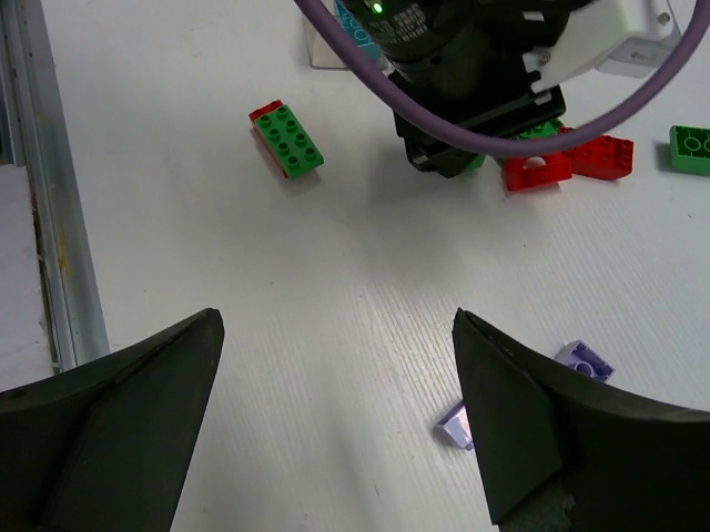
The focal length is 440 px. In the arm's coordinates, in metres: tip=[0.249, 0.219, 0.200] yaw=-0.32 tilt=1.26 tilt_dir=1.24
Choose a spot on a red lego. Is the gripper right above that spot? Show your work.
Red lego: at (521, 177)
Where the gripper would land: (343, 386)
Error right in the image ≈ 0.147 m
Error up in the image ≈ 0.167 m
Image right, in the arm's axes = (cos(yaw), sin(yaw)) = (cos(-0.32), sin(-0.32)) = (0.949, -0.315)
Image up, in the arm's axes = (-sin(yaw), cos(yaw)) = (0.315, 0.949)
Move = error right * image right + error up * image up = 0.147 * (0.949, -0.315) + 0.167 * (0.315, 0.949) = (0.192, 0.112) m
Target = tip + move = (0.249, 0.219) + (0.192, 0.112) = (0.441, 0.331) m
Distance to move = sqrt(0.192^2 + 0.112^2) = 0.222 m
Lined up (within 0.02 m)? 0.222 >= 0.02, so no
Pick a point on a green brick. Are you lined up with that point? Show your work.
Green brick: at (294, 150)
Where the gripper would land: (343, 386)
Error right in the image ≈ -0.042 m
Error up in the image ≈ 0.185 m
Image right, in the arm's axes = (cos(yaw), sin(yaw)) = (cos(-0.32), sin(-0.32)) = (0.949, -0.315)
Image up, in the arm's axes = (-sin(yaw), cos(yaw)) = (0.315, 0.949)
Move = error right * image right + error up * image up = -0.042 * (0.949, -0.315) + 0.185 * (0.315, 0.949) = (0.018, 0.189) m
Target = tip + move = (0.249, 0.219) + (0.018, 0.189) = (0.267, 0.408) m
Distance to move = sqrt(0.018^2 + 0.189^2) = 0.190 m
Lined up (within 0.02 m)? 0.190 >= 0.02, so no
